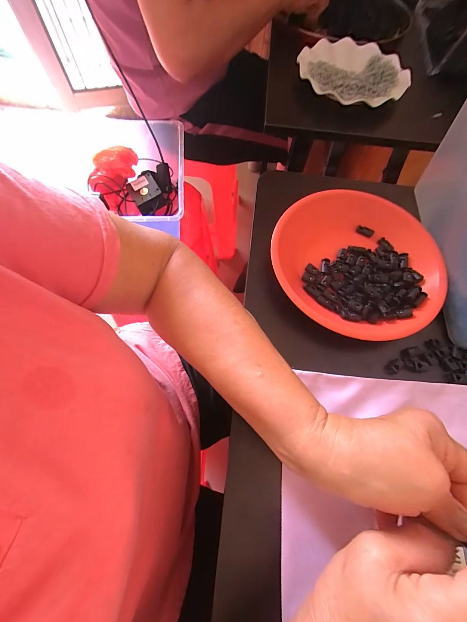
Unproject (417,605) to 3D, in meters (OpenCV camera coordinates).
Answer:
(0.084, 0.135, 0.119)

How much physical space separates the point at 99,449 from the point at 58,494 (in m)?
0.027

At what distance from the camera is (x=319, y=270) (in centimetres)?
30.6

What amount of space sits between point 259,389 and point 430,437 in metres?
0.111

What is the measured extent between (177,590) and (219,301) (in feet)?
1.169

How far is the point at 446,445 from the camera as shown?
0.166 m

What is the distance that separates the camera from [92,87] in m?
1.364

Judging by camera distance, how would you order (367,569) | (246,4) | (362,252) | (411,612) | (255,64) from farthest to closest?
(255,64) > (246,4) > (362,252) > (367,569) > (411,612)

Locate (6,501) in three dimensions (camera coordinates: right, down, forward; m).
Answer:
(-0.110, 0.092, 0.125)

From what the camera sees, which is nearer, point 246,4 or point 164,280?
point 164,280

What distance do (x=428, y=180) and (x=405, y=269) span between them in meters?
0.140

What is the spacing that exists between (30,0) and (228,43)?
4.248 feet

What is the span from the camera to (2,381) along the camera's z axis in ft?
0.423

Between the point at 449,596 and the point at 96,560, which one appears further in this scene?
the point at 96,560

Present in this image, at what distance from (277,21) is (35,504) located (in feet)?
2.716

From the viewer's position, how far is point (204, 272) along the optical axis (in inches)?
10.06

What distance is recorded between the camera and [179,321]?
23.1 cm

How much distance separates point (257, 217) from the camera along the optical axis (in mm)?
367

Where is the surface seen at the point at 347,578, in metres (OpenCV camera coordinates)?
(0.065, 0.152, 0.147)

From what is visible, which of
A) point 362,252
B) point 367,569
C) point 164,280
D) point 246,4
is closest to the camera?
point 367,569

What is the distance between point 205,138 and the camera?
28.69 inches

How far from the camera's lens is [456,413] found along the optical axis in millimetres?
258

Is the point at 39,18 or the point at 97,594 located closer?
the point at 97,594
